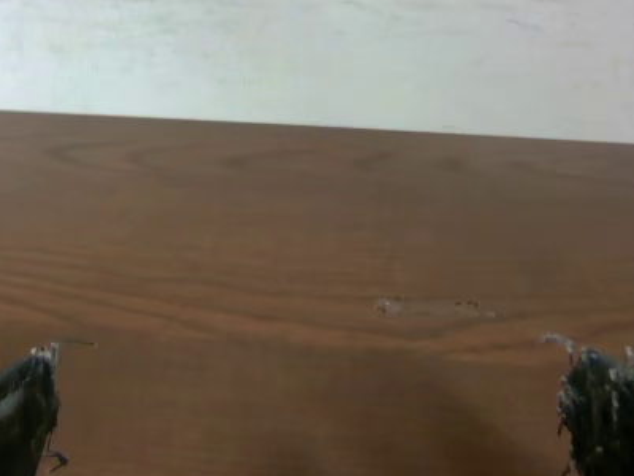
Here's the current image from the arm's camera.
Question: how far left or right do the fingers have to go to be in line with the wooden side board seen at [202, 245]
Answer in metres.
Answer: left: 0.079 m

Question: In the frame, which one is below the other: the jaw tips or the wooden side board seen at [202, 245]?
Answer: the jaw tips

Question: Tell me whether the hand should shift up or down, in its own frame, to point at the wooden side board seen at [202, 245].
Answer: down

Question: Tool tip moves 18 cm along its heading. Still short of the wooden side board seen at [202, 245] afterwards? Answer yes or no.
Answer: yes

